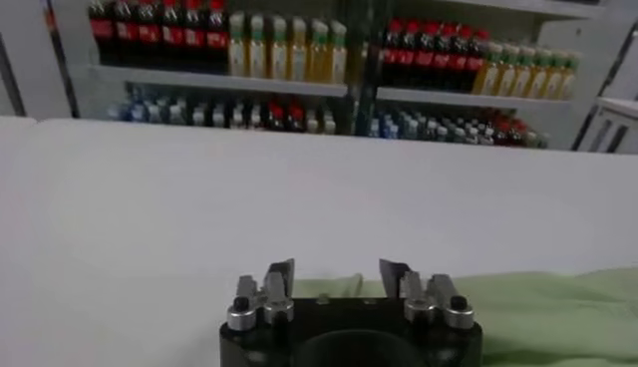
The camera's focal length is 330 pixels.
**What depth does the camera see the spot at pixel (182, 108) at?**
48.3 in.

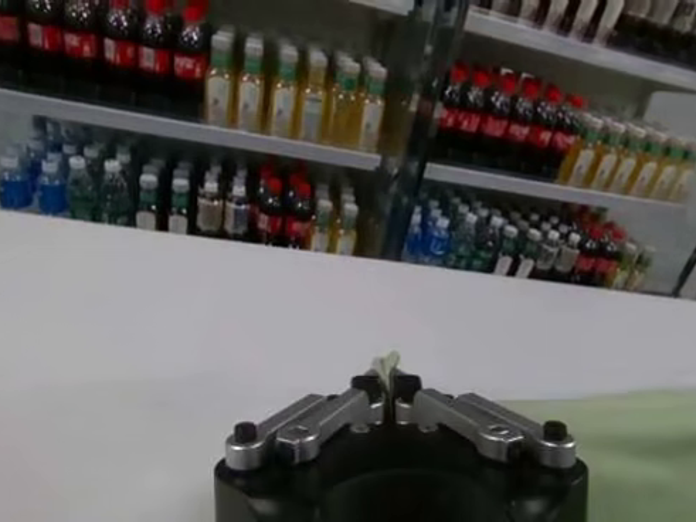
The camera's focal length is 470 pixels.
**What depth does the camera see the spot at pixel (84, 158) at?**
43.8 in.

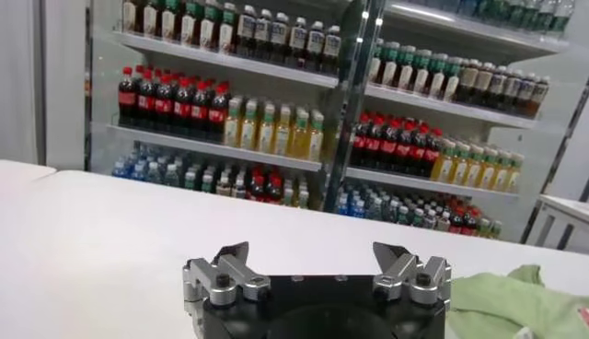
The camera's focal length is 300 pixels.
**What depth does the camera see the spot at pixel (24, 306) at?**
10.9 in.

